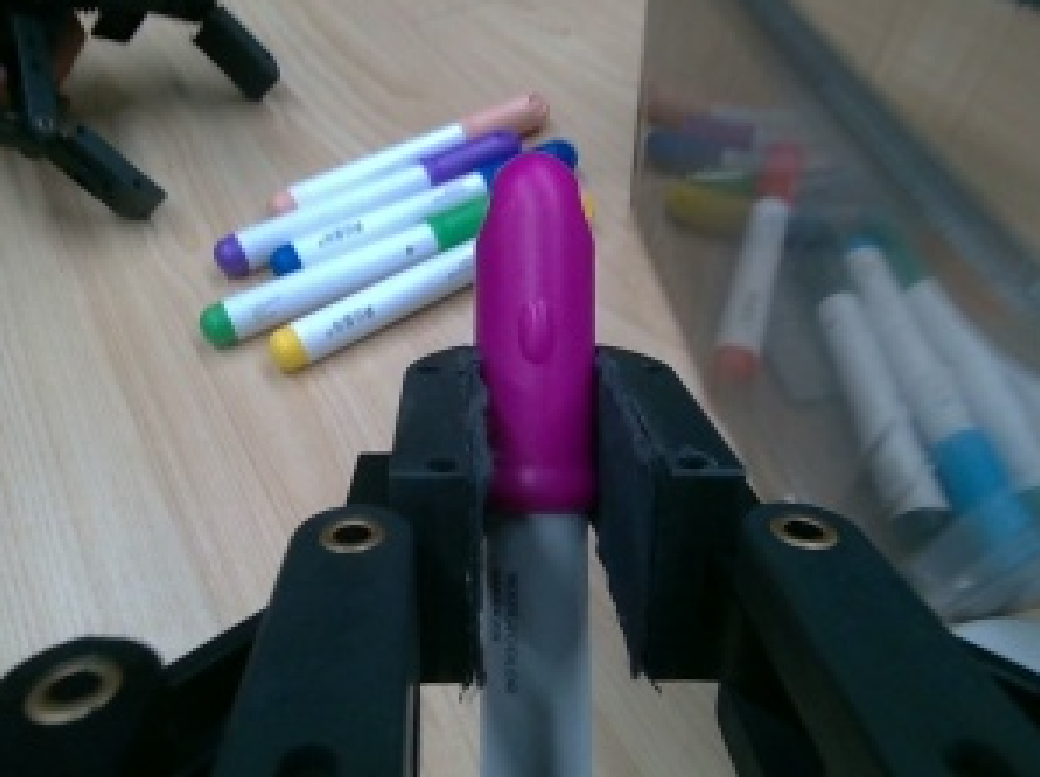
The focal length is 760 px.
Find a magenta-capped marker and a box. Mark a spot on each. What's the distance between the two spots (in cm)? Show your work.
Magenta-capped marker: pixel (537, 250), depth ≈ 11.1 cm
Box: pixel (922, 173), depth ≈ 12.3 cm
Difference across the image ≈ 6.5 cm
Depth difference = 12.3 − 11.1 = 1.2 cm
Total distance = √(difference across the image² + depth difference²) = √(6.5² + 1.2²) = 6.6 cm
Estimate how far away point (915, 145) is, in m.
0.127
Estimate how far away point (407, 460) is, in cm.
7.9
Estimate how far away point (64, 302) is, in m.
0.280
